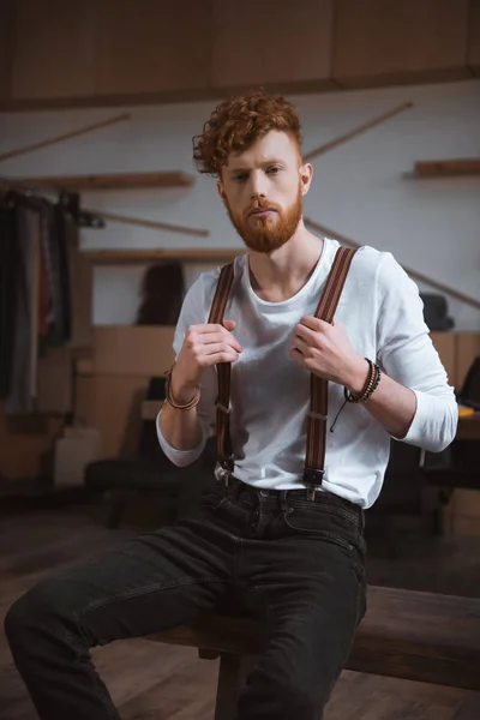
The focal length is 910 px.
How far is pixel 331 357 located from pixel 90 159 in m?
4.63

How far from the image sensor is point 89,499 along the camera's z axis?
204 inches

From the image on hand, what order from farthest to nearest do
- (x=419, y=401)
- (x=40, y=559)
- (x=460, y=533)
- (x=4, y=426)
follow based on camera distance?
1. (x=4, y=426)
2. (x=460, y=533)
3. (x=40, y=559)
4. (x=419, y=401)

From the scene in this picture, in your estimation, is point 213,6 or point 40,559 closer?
point 40,559

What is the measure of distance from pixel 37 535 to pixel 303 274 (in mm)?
2949

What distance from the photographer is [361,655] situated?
5.08 feet

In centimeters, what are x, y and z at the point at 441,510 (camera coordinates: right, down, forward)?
(101, 76, 456)

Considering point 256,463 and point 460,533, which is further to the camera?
point 460,533

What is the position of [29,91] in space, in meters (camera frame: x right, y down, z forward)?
(-1.31, -1.67, 5.67)

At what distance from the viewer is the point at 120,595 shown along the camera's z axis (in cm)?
147

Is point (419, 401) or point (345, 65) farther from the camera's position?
point (345, 65)

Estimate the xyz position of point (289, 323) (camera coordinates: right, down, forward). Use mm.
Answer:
(90, -66, 1647)

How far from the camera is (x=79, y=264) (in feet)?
18.1

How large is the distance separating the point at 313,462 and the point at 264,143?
1.90 feet

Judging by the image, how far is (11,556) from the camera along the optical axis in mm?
3805

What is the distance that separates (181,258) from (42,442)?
56.9 inches

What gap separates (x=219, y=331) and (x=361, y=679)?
4.47 feet

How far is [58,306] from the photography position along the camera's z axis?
5.09m

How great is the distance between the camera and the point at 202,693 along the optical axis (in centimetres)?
236

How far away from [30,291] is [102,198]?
1083 mm

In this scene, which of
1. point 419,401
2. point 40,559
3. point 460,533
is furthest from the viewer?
point 460,533

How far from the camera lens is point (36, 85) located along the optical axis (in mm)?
5648

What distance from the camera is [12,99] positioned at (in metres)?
5.70
